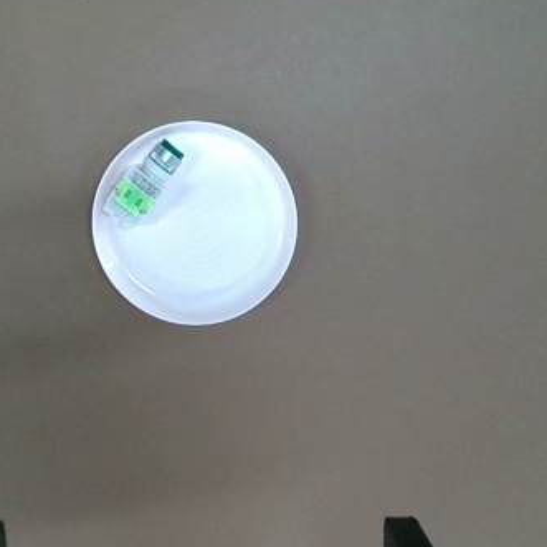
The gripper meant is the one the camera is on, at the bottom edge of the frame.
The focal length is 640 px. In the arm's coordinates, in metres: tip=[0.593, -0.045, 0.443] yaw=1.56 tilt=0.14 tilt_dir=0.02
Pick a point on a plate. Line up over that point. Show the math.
Plate: at (207, 255)
Going straight down, the gripper lands at: (219, 242)
Gap right in the image: about -0.012 m
Gap up in the image: about -0.012 m
Image right, in the arm's axes = (cos(yaw), sin(yaw)) = (cos(1.56), sin(1.56)) = (0.011, 1.000)
Image up, in the arm's axes = (-sin(yaw), cos(yaw)) = (-1.000, 0.011)
Move = gap right * image right + gap up * image up = -0.012 * (0.011, 1.000) + (-0.012) * (-1.000, 0.011) = (0.012, -0.012) m
Goal = tip + move = (0.593, -0.045) + (0.012, -0.012) = (0.605, -0.057) m
Distance to move = sqrt(0.012^2 + (-0.012)^2) = 0.017 m
Lined up before the move (within 0.02 m)? 0.017 < 0.02, so yes
